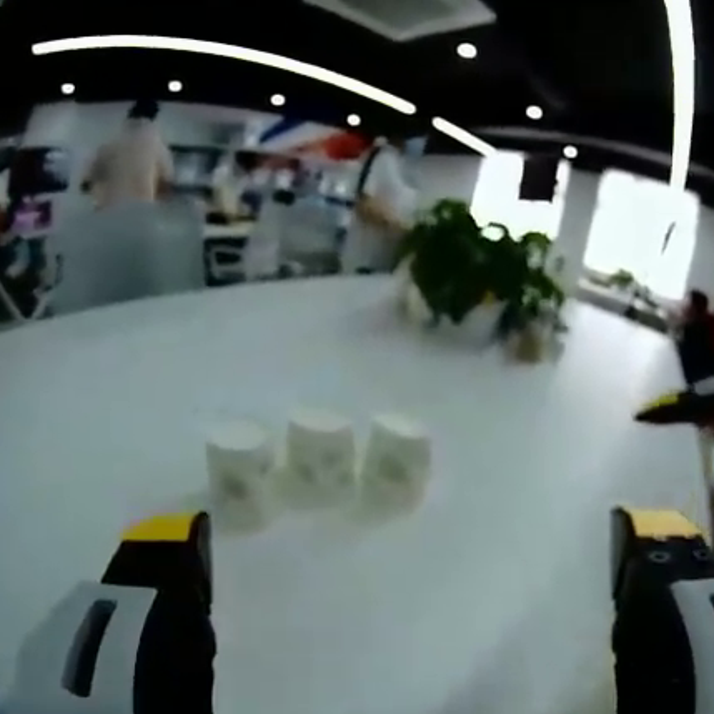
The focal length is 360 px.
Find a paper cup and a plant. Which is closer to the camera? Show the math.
Paper cup: at (396, 456), depth ≈ 28.8 cm
Plant: at (468, 265), depth ≈ 65.8 cm
Depths: 28.8 < 65.8
Answer: paper cup
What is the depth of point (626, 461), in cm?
43.0
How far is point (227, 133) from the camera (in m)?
3.561
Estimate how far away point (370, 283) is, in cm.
121.5
